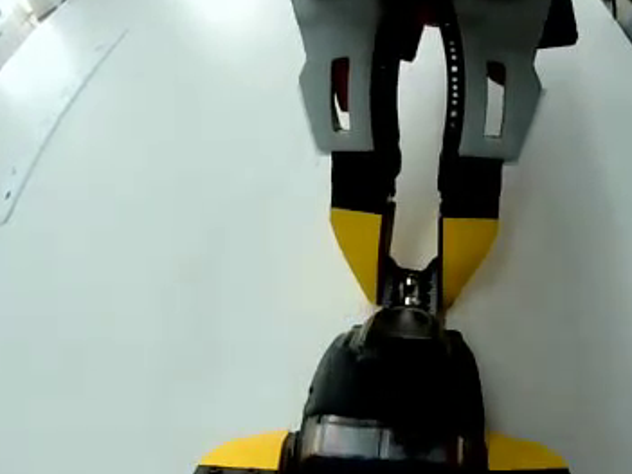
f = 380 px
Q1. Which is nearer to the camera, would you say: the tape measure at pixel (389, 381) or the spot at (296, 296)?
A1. That's the tape measure at pixel (389, 381).

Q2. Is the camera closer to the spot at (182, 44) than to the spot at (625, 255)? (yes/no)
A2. No

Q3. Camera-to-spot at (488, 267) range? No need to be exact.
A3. It's roughly 17 cm from the lens.

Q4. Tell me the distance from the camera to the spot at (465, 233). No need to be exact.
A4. That's 13 cm.

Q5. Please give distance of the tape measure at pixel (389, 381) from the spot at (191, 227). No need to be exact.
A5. Approximately 18 cm.

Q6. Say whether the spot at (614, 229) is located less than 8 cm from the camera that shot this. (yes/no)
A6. No

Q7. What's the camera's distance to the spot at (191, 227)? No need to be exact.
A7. 22 cm from the camera.

